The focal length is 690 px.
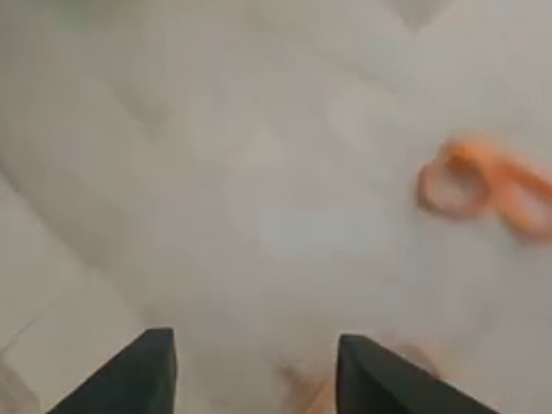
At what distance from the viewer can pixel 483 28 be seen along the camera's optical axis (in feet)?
0.823

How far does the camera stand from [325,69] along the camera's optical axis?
0.251m

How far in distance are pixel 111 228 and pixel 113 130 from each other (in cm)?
3.7

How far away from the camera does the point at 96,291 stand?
0.788 ft

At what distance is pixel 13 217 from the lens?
247 millimetres

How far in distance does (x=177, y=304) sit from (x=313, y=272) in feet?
0.159

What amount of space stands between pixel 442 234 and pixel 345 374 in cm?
14.7

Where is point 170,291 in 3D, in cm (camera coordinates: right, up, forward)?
(-3.7, -3.0, 23.9)

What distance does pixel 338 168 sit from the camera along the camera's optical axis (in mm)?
244

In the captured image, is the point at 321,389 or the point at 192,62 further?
the point at 192,62

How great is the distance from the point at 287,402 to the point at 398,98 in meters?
0.111

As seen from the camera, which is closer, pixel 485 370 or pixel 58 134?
pixel 485 370

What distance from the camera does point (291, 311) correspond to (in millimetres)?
236

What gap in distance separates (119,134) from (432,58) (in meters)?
0.114

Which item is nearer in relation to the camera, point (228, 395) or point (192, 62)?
point (228, 395)

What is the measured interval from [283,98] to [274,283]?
0.066 metres

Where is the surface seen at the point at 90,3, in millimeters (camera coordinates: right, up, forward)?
(-72, 78, 261)

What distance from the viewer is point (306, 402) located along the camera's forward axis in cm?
23.0

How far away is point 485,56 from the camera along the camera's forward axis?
249 millimetres

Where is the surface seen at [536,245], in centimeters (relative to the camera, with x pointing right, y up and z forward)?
(8.4, -1.3, 23.6)

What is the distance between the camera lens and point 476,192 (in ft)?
0.787
